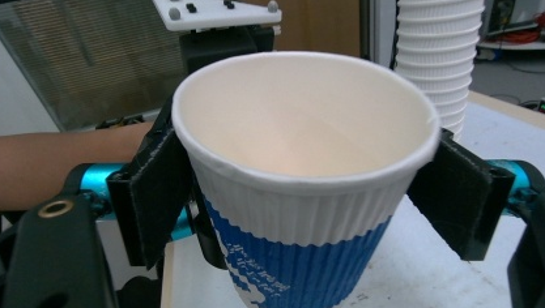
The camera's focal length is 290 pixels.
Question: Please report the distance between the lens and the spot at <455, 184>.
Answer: 3.0 inches

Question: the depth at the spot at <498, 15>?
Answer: 95.0 inches

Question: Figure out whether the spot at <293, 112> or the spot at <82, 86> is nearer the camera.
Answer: the spot at <293, 112>

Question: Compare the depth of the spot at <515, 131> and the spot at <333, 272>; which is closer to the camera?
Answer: the spot at <333, 272>

